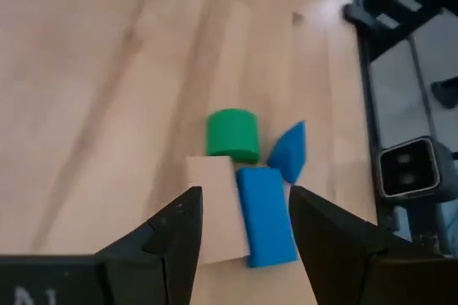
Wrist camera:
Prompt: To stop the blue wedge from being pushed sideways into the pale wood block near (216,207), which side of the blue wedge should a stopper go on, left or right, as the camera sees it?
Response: left

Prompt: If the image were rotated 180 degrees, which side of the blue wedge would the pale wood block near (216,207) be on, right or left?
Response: right

